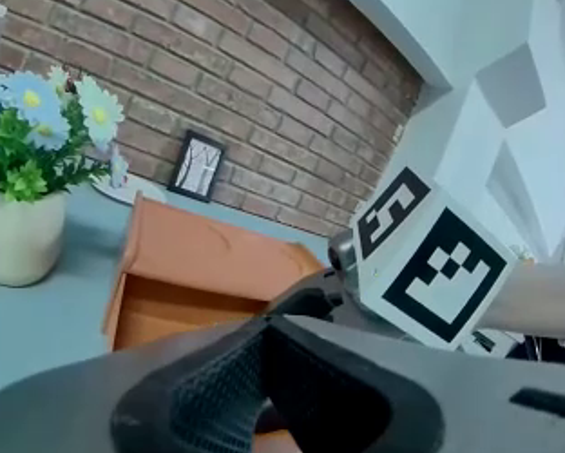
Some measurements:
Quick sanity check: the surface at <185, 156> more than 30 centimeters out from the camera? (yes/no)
yes

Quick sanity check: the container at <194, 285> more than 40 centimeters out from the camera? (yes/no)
no

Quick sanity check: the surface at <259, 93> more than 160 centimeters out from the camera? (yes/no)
no

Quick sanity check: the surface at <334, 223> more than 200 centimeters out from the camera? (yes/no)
no

